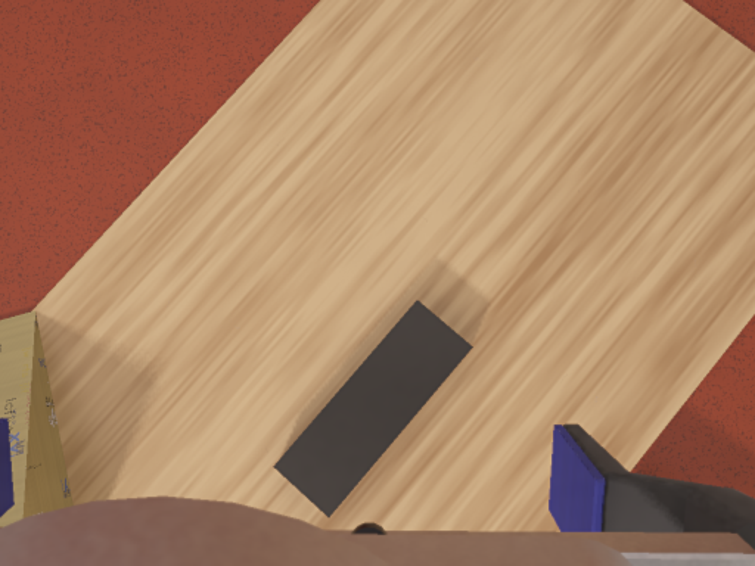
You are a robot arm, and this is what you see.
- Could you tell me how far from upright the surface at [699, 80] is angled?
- Roughly 90°.
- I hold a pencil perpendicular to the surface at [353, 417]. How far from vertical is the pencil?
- Roughly 0°.
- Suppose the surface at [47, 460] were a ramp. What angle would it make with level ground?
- Roughly 90°.
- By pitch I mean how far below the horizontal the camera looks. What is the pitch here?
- Roughly 81°.
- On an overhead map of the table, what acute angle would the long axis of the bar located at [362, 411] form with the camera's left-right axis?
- Roughly 49°.
